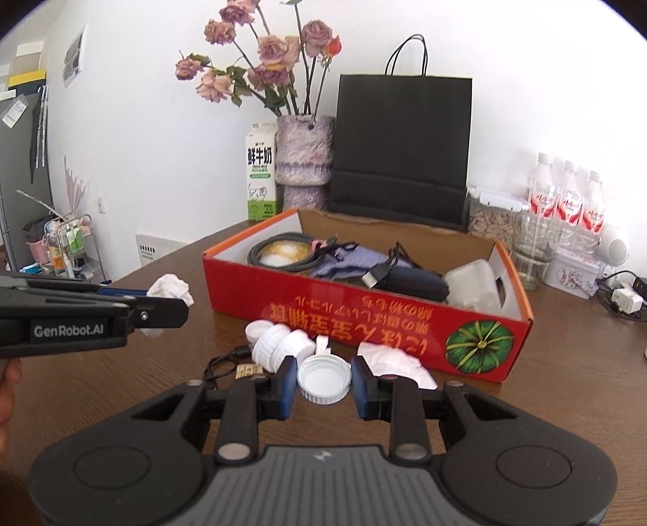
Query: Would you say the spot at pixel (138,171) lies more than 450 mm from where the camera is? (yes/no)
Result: yes
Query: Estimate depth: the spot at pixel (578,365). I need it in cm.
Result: 24.5
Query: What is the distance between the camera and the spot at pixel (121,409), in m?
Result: 0.200
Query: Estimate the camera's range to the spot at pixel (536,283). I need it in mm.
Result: 401
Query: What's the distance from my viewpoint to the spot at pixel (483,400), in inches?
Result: 3.0
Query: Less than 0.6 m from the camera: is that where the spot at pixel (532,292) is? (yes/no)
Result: yes
